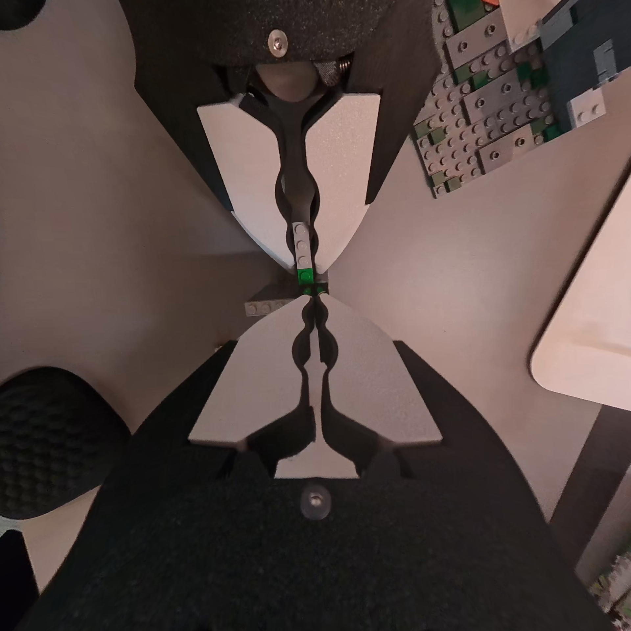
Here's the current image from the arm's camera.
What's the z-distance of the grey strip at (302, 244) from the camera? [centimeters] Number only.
13.9
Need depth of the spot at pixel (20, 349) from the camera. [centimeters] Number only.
23.7
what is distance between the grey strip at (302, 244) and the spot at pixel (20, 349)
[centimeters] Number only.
28.4
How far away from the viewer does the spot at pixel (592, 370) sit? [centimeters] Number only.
21.6
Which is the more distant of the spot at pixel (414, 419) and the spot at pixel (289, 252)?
spot at pixel (289, 252)
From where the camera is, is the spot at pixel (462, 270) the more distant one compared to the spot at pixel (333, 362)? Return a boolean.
True
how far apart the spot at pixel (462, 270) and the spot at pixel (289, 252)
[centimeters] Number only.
14.0
